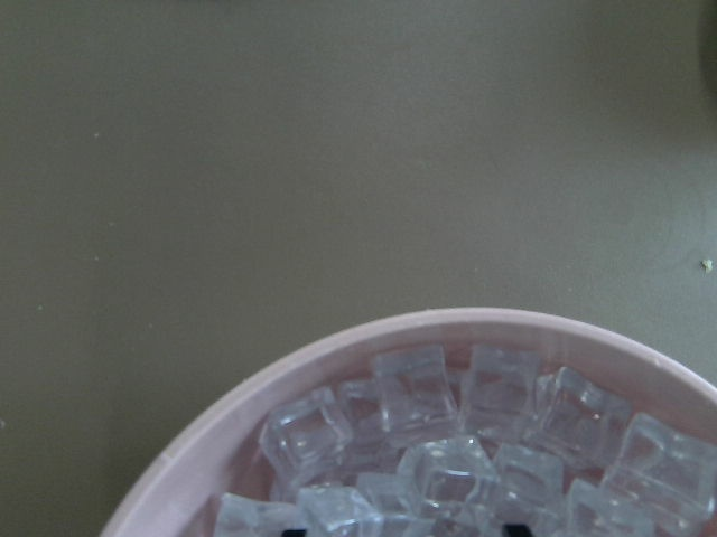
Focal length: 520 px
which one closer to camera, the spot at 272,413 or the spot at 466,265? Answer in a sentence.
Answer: Pretty sure it's the spot at 272,413.
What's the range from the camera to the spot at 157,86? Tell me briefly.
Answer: 23.1 cm or so.
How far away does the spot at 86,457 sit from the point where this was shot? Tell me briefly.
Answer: Somewhere near 20.8 cm.
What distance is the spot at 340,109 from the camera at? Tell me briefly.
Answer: 23.7 cm.
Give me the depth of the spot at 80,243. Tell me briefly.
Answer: Close to 21.9 cm.
